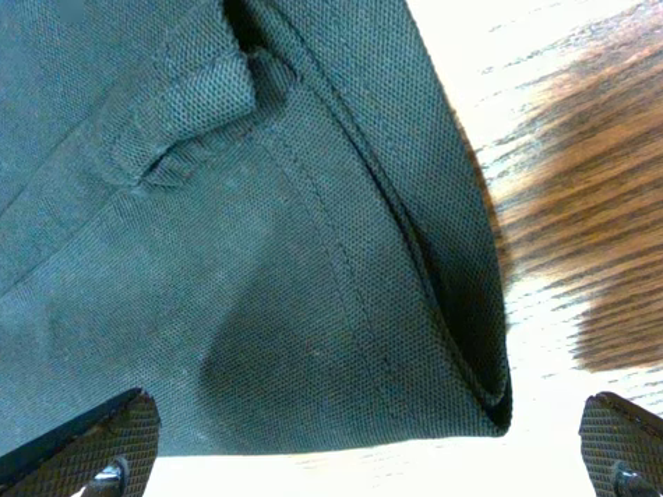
You're looking through the wrist camera. How would you move to aim straight at the cloth @ (210, 239)? Use centimetres. left 4.2 cm; up 2.4 cm
After going 6 cm forward, am I still short of the cloth @ (210, 239)? True or false? false
